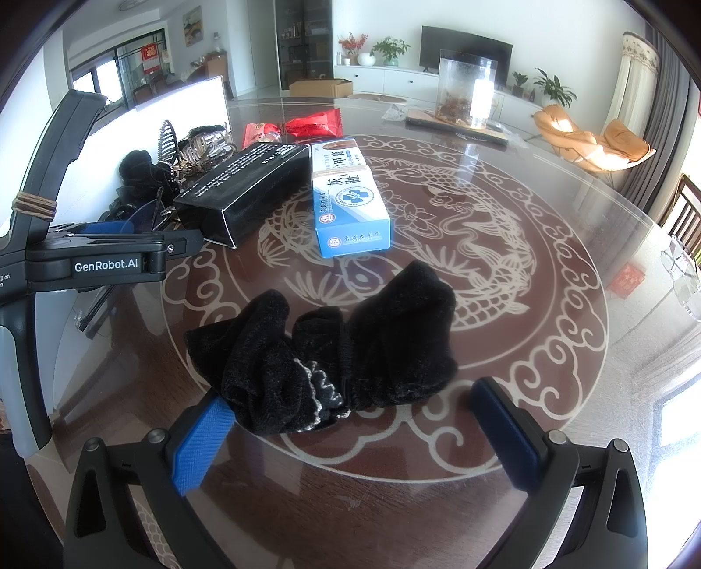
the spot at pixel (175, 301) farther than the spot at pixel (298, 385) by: 0.055 m.
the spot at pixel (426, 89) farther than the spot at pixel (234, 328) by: 1.834 m.
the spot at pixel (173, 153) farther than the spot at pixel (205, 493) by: 0.122 m.
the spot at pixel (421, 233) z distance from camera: 0.173 m.
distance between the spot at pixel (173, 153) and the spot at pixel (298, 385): 0.274 m.
